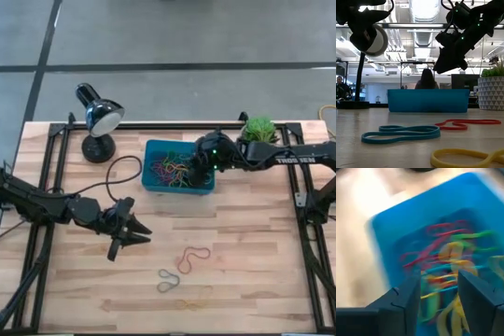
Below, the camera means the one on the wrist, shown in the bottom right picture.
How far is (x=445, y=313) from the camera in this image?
0.195 m

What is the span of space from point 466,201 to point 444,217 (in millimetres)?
50

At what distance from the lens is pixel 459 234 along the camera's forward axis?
10.01 inches

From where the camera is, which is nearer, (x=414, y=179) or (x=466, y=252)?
(x=466, y=252)

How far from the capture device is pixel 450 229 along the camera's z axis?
0.265 metres

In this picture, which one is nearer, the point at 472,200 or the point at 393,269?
the point at 393,269

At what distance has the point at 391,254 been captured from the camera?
0.254 metres

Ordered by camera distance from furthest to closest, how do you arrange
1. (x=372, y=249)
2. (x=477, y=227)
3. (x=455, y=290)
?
(x=372, y=249) > (x=477, y=227) > (x=455, y=290)

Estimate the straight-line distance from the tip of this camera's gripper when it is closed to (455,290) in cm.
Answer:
9.9

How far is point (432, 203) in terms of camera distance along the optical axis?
256 millimetres

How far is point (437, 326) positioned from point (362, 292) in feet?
0.453

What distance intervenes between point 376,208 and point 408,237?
0.117 meters

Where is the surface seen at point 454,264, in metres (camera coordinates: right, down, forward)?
(0.051, 0.019, 0.223)

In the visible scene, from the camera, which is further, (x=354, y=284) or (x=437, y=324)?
(x=354, y=284)

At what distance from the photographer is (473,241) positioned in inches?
9.78

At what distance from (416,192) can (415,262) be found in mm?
167

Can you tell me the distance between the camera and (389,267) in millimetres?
211

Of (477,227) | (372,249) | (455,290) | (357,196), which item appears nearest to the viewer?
(455,290)

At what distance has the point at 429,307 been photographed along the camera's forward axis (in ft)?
0.670

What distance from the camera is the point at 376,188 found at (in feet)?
1.213

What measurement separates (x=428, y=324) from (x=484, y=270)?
0.373 feet

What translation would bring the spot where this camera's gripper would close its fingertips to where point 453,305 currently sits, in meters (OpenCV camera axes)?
(0.026, 0.050, 0.082)

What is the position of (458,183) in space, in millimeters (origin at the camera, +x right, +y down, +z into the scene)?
(63, -112, 243)

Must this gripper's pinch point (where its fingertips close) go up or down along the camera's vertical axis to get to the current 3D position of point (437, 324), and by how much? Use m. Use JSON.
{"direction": "down", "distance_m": 0.077}

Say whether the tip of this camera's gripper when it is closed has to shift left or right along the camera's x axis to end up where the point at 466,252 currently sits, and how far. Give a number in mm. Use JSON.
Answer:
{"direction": "right", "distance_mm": 58}

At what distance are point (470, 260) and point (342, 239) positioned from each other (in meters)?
0.259

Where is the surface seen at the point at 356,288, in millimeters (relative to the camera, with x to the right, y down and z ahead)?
(-108, 62, 266)
